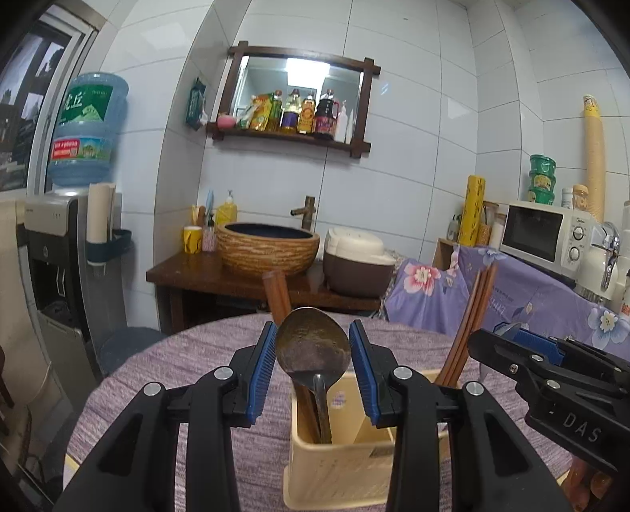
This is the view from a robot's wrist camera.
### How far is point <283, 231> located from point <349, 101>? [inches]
My estimate is 28.4 inches.

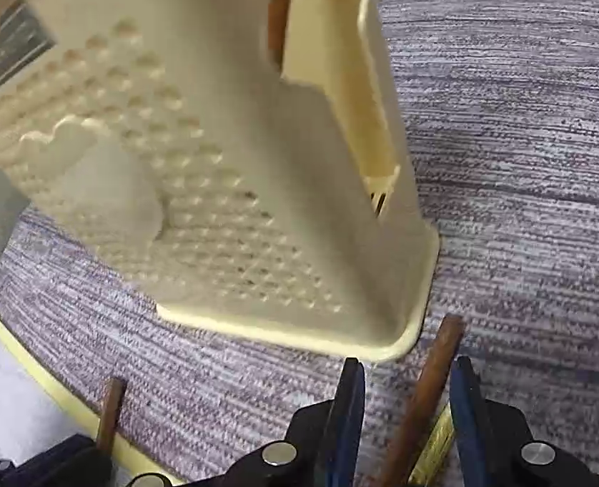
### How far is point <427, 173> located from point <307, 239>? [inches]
My estimate is 4.5 inches.

